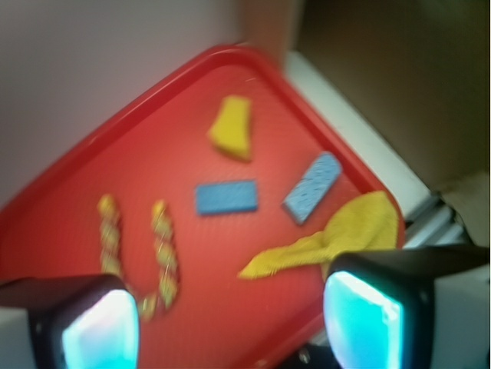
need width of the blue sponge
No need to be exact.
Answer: 0.03 m
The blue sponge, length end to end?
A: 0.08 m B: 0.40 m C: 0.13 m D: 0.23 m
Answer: A
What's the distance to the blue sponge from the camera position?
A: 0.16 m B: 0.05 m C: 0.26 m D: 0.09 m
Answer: C
